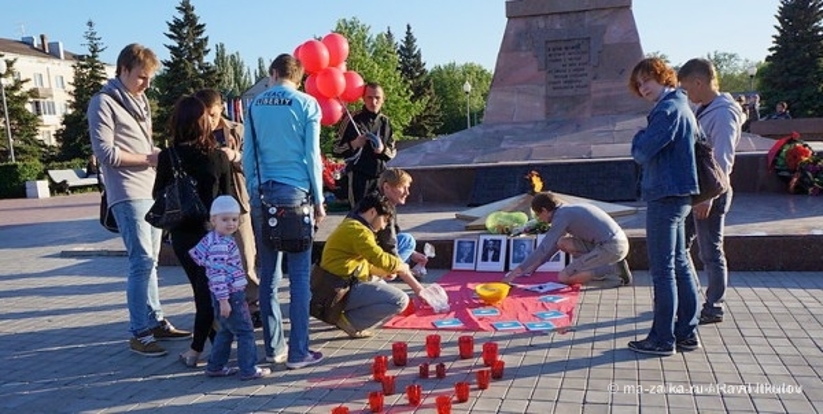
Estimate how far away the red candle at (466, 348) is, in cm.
381.8
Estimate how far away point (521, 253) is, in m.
6.191
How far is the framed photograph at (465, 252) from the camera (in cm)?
644.1
